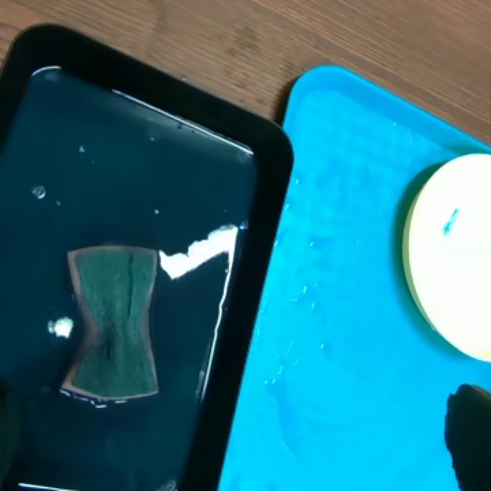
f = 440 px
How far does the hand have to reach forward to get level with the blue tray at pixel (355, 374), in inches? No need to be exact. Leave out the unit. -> 8
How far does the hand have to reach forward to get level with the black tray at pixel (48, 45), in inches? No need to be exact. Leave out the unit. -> 9
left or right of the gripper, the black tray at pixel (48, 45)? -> left
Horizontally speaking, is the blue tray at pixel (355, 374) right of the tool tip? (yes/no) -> Yes.
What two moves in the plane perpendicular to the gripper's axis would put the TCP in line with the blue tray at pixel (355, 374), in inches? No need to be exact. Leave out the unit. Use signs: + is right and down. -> [4, 7]
